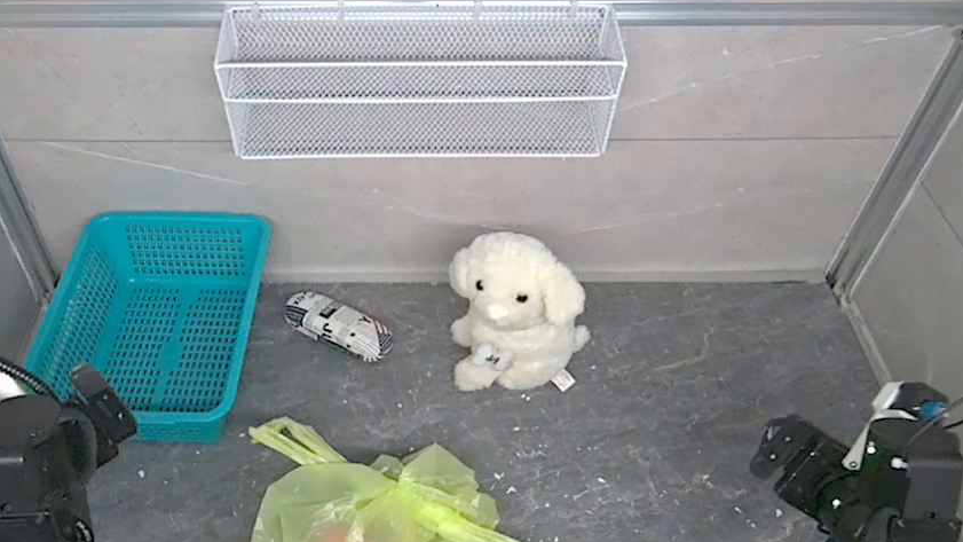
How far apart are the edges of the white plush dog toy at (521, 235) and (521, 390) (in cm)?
22.3
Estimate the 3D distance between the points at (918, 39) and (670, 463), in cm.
57.6
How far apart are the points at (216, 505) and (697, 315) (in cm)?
71.3
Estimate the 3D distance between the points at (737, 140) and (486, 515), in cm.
59.9
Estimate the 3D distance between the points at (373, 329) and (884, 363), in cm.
73.6
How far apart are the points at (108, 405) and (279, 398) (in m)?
0.431
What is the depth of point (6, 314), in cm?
115.9
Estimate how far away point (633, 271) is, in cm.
126.4
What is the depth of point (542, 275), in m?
0.964
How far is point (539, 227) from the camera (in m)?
1.190
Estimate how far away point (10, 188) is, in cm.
111.8
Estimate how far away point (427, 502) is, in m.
0.862
